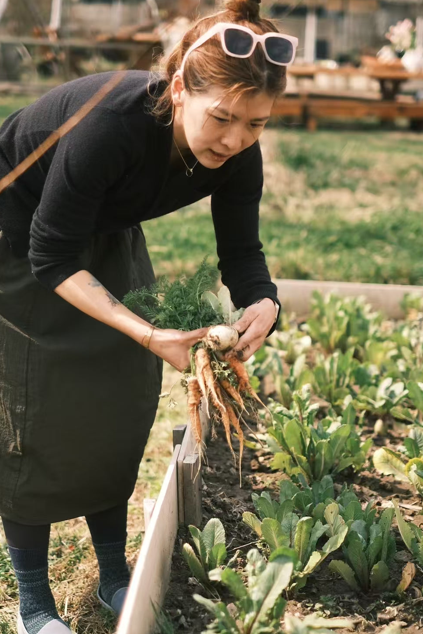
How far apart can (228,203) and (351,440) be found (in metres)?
0.92

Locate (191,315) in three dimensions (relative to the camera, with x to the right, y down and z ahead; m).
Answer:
(-0.06, 0.00, 2.15)

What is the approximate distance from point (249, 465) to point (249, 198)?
3.53ft

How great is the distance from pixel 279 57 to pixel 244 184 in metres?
0.49

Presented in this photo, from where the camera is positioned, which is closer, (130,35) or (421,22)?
(130,35)

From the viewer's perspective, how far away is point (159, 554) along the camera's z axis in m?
1.96

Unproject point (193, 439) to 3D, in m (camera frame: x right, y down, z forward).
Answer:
(-0.06, 0.40, 2.52)

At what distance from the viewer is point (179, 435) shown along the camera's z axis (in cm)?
250

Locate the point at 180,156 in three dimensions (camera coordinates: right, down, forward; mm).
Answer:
(-80, -418, 2005)

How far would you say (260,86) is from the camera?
68.5 inches

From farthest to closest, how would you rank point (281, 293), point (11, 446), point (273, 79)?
1. point (281, 293)
2. point (11, 446)
3. point (273, 79)

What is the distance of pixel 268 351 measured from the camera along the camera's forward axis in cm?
348

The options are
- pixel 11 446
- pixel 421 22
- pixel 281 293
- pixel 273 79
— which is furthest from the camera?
pixel 421 22

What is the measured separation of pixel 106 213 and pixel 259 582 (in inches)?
39.2

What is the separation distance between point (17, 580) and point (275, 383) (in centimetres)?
134

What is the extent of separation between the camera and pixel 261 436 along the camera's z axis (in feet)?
9.42

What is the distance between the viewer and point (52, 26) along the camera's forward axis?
1416 centimetres

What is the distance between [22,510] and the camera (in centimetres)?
216

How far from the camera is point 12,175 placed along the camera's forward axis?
2006mm

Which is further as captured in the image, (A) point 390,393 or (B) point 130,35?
(B) point 130,35

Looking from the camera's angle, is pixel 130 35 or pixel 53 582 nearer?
pixel 53 582

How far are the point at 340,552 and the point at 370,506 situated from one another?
0.58 feet

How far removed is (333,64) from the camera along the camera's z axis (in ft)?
46.9
